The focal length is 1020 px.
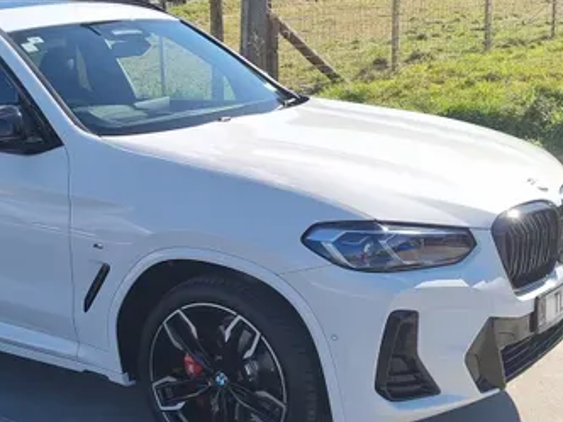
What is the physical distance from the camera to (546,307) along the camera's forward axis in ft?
12.9

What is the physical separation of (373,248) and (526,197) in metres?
0.75

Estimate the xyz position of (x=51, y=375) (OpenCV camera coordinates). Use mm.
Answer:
(-1140, 821, 4999)

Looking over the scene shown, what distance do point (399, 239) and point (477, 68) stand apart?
1007cm

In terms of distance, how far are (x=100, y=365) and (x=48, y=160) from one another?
863mm

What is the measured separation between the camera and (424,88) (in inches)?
484

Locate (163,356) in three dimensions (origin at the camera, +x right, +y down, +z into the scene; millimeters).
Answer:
(-458, 569, 3967)

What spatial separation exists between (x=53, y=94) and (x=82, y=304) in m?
0.90

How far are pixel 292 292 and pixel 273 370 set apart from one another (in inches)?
13.6

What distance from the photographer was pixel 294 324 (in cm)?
364

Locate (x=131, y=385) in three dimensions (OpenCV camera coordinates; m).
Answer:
(-0.67, 0.78, 4.54)

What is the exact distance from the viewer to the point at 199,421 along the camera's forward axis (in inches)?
157

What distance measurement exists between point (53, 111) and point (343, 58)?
11.4 metres

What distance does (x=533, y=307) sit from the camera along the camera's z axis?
3.82 m

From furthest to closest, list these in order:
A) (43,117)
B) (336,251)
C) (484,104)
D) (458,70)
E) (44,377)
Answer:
(458,70) > (484,104) > (44,377) > (43,117) > (336,251)

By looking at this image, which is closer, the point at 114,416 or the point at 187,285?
the point at 187,285

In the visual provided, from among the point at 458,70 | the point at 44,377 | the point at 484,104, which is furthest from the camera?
the point at 458,70

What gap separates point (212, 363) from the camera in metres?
3.86

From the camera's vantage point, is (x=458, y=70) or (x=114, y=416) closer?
(x=114, y=416)

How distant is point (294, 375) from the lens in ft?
11.9

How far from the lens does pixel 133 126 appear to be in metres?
4.24

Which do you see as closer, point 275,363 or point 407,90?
point 275,363

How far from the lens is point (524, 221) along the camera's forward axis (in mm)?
3849
